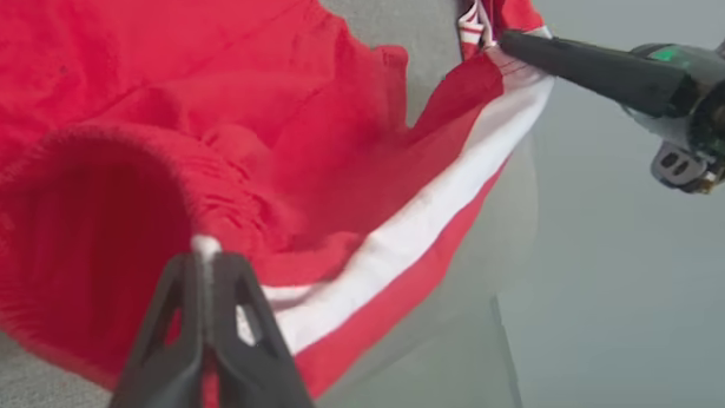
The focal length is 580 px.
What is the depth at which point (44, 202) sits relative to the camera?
0.14 meters

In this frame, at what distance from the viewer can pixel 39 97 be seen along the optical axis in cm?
15.7

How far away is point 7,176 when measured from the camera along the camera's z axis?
5.52 inches

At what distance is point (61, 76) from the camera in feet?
0.54

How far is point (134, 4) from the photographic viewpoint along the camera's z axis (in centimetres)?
19.7

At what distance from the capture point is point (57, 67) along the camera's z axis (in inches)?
6.46

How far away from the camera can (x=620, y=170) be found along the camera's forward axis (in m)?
1.15
